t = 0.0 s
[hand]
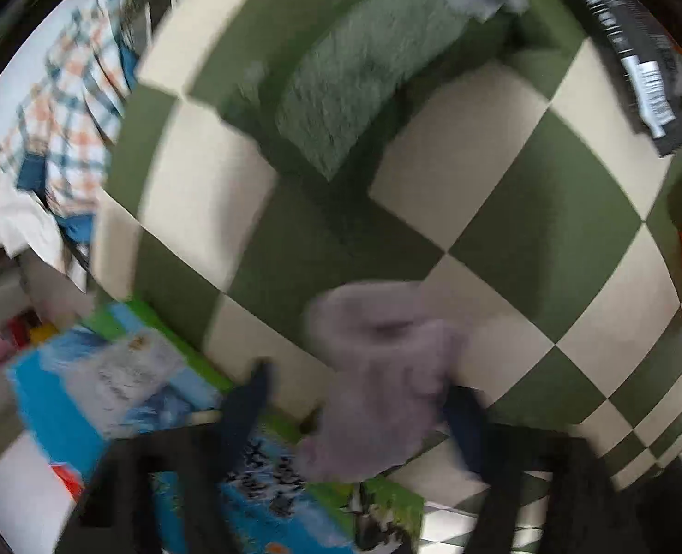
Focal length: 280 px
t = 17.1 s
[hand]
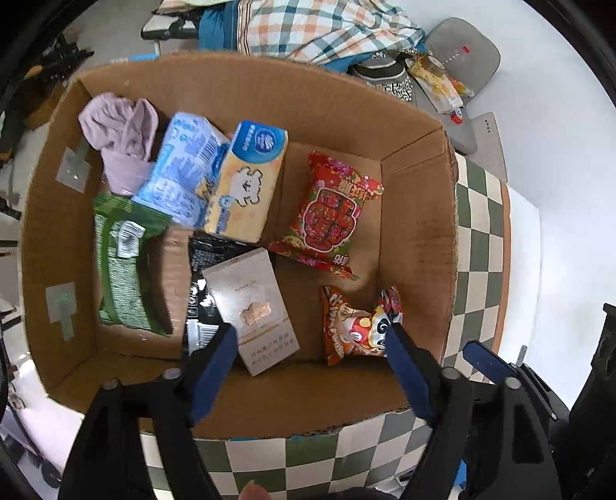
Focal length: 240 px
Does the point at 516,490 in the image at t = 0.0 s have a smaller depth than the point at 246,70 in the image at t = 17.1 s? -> Yes.
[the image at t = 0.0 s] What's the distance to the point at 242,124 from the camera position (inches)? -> Around 3.7 inches.
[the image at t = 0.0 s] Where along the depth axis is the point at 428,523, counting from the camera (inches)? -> Around 6.0 inches.
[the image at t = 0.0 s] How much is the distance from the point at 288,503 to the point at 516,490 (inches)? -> Around 4.9 inches.
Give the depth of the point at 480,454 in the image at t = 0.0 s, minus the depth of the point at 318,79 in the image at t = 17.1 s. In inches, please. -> -3.0 inches.
